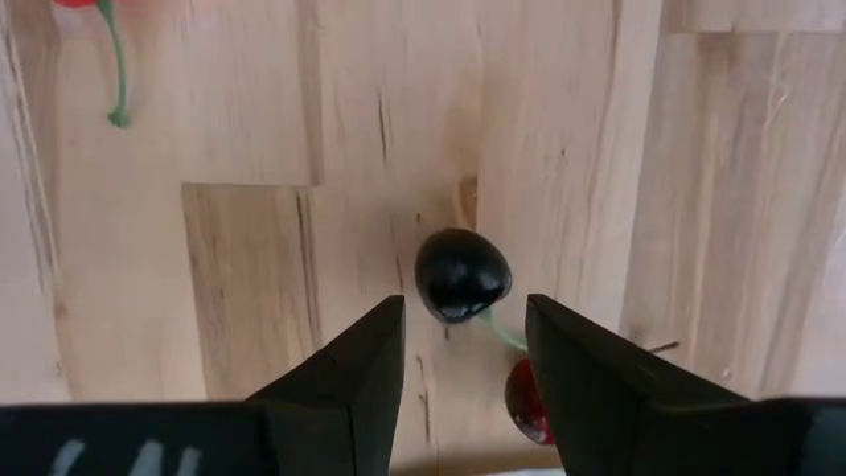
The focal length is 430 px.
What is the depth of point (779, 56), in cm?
10.8
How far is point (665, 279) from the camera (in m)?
0.12
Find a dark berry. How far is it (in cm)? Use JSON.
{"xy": [461, 275], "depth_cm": 10.9}
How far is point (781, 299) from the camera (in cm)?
12.2
